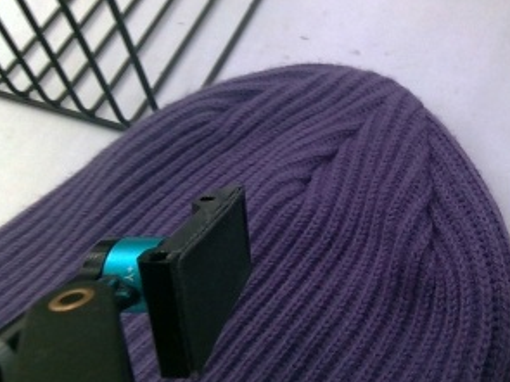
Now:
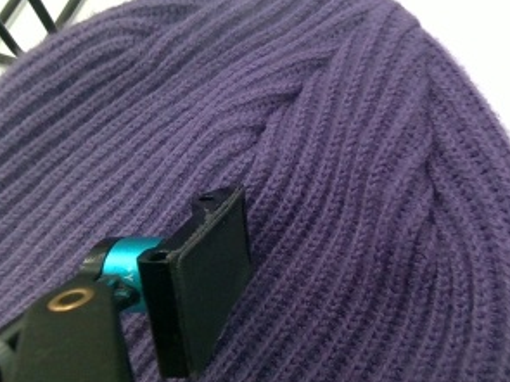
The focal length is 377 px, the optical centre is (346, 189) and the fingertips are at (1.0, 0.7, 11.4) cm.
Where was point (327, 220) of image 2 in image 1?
[356, 247]
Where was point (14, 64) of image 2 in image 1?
[130, 132]
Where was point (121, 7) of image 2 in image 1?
[206, 91]
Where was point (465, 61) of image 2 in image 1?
[458, 134]
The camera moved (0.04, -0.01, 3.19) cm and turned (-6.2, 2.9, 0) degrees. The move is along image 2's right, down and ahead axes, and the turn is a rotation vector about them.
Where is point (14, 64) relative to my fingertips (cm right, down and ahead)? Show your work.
In image 1: (130, 132)
Lens distortion: small
Corrected for the turn = (130, 132) rotated by (6.2, -2.9, 0) degrees = (98, 87)
Parallax in x = 98 − 14 = 84 px
Pixels from centre = 98 − 346 = -248 px
Depth = (focal length × move right − pixels from centre × move ahead) / parallax = (377 × 0.04 − (-248) × 3.19) / 84 = (15.08 − (-791.12)) / 84 = 806.2 / 84 = 9.6 cm
Right of the camera = (x − centre x) × depth / focal length = (14 − 346) × 9.6 / 377 = -8.5 cm
Down from the camera = (y − centre y) × depth / focal length = (64 − 189) × 9.6 / 377 = -3.2 cm
Offset = (right, down, depth) − fingertips = (-8.5, -3.2, 9.6) − (1.0, 0.7, 11.4) = (-9.5, -3.9, -1.8) cm
Between the fingers? no
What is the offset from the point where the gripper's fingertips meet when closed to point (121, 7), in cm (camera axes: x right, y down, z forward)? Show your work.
In image 1: (206, 91)
Lens distortion: small
Corrected for the turn = (206, 91) rotated by (6.2, -2.9, 0) degrees = (178, 43)
Parallax in x = 178 − 121 = 57 px
Pixels from centre = 178 − 346 = -168 px
Depth = (focal length × move right − pixels from centre × move ahead) / parallax = (377 × 0.04 − (-168) × 3.19) / 57 = (15.08 − (-535.92)) / 57 = 551 / 57 = 9.7 cm
Right of the camera = (x − centre x) × depth / focal length = (121 − 346) × 9.7 / 377 = -5.8 cm
Down from the camera = (y − centre y) × depth / focal length = (7 − 189) × 9.7 / 377 = -4.7 cm
Offset = (right, down, depth) − fingertips = (-5.8, -4.7, 9.7) − (1.0, 0.7, 11.4) = (-6.8, -5.4, -1.7) cm
Between the fingers? no
